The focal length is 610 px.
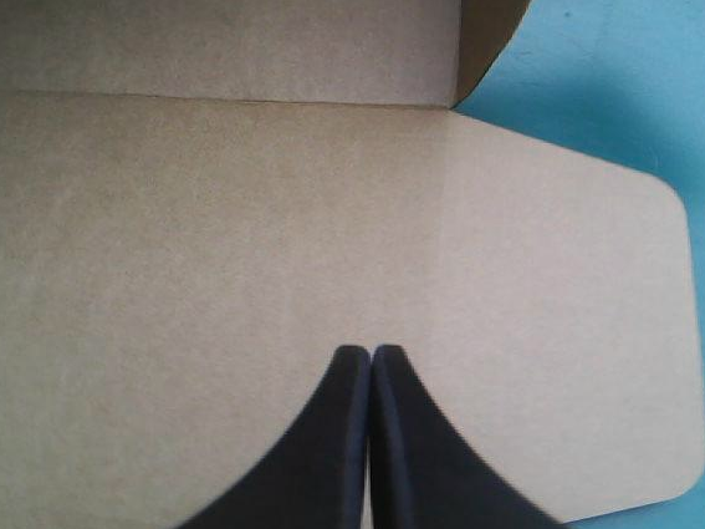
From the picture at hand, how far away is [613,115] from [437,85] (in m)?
0.088

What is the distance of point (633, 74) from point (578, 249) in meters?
0.111

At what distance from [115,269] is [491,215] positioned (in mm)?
164

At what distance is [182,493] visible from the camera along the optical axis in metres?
0.229

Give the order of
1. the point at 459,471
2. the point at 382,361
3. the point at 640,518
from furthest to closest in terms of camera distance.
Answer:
the point at 640,518 > the point at 382,361 > the point at 459,471

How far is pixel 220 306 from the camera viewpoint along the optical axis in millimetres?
256

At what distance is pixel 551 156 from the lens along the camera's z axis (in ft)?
0.923

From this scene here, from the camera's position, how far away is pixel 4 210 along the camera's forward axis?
0.916 feet

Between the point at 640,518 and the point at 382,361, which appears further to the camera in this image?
the point at 640,518

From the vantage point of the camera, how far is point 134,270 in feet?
0.866

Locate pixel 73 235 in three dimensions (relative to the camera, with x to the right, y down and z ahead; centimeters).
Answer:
(-12.2, -1.3, 27.2)

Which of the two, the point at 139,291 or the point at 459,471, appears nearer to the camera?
the point at 459,471

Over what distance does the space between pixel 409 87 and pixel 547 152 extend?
0.073 metres

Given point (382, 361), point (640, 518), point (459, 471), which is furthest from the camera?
point (640, 518)

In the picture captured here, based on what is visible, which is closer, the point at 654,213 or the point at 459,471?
the point at 459,471

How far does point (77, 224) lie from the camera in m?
0.274

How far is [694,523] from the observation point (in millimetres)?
219

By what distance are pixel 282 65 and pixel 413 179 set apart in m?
0.089

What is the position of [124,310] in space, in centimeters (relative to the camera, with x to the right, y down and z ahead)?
(-9.4, 1.9, 25.7)

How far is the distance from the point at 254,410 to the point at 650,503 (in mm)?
146

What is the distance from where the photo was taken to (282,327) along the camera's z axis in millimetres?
251

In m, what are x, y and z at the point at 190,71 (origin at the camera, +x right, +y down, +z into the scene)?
(-0.080, -0.095, 0.301)

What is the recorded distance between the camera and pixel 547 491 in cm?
22.4
